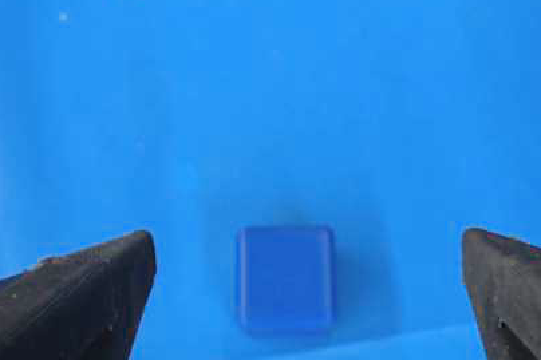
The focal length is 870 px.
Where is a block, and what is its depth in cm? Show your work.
Location: (285, 279)
Edge pixels: (236, 282), (335, 282)
Apparent span = 335 - 236 = 99 px
Real span ≈ 4.1 cm
Distance = focal length × real span / apparent span = 870 × 4.1 / 99 = 36.0 cm
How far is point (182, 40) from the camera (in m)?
0.429
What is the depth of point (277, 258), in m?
0.366
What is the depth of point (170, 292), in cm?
39.6
